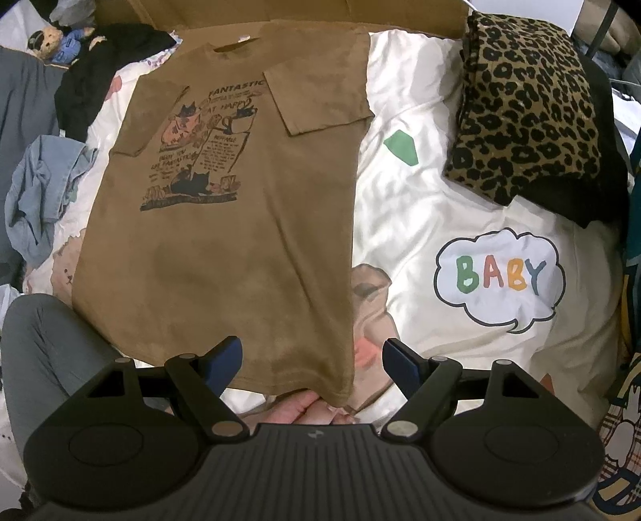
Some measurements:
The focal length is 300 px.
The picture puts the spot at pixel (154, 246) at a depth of 42.5cm.
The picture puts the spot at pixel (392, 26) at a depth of 43.6cm.
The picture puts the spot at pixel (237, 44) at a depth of 48.6cm.
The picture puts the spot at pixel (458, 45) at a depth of 37.0cm.
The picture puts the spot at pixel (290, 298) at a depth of 35.5cm.
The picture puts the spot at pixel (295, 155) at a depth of 39.8cm.
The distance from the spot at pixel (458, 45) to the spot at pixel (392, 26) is 15.1cm.
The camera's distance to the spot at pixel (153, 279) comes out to 41.1cm.
